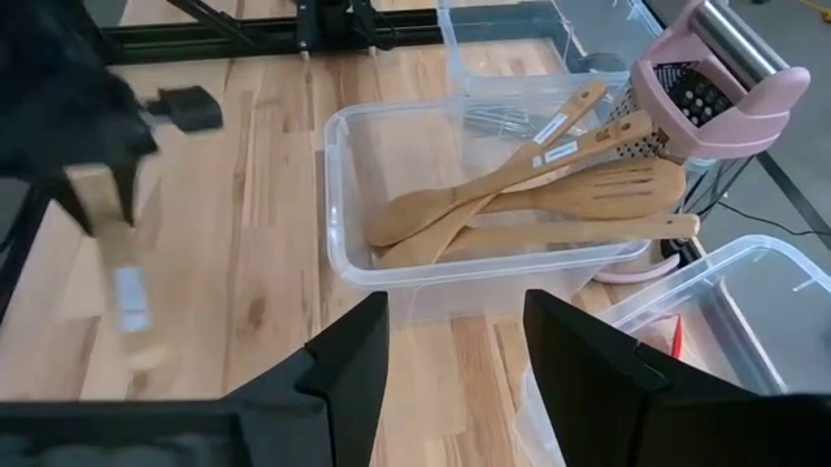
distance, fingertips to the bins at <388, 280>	7.6 in
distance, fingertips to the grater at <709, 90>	13.3 in
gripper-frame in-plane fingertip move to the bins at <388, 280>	left: 1.4 in; down: 3.2 in
